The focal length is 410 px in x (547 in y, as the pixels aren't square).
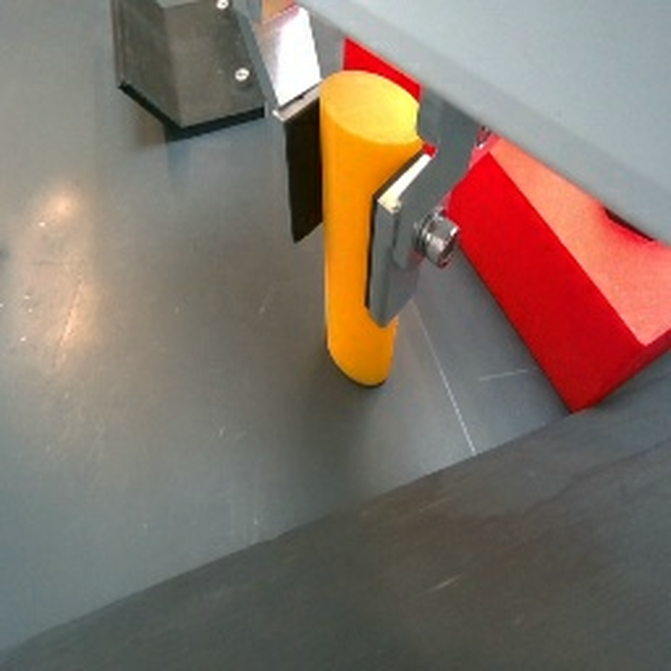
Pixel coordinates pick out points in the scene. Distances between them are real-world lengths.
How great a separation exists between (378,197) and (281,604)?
3.90 inches

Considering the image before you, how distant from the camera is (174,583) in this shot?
0.148 metres

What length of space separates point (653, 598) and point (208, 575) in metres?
0.132

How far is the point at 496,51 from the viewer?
0.064 m

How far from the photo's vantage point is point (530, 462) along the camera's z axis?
0.155m

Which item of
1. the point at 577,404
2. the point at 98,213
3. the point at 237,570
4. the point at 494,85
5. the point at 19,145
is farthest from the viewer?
the point at 19,145

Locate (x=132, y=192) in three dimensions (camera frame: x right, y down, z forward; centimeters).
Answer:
(-11.9, -6.5, 24.7)

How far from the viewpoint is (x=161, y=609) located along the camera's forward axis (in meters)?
0.138

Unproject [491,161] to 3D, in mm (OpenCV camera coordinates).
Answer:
(76, -61, 189)

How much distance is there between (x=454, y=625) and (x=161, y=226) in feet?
0.692

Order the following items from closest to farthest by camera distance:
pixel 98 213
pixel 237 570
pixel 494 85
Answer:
1. pixel 494 85
2. pixel 237 570
3. pixel 98 213

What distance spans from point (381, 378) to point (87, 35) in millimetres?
314

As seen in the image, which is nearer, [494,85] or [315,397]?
[494,85]

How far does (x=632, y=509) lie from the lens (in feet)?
0.401

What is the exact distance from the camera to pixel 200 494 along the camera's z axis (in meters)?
0.174

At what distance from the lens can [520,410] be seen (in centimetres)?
19.0

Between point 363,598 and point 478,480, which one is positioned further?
point 478,480

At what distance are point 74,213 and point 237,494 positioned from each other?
0.166 m

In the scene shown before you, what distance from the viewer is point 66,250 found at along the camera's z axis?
8.99 inches

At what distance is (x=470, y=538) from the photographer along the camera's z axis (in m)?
0.129

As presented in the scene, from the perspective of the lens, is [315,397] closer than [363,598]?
No

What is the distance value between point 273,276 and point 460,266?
0.334 ft

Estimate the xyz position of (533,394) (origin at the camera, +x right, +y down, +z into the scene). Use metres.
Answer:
(0.097, 0.021, 0.193)
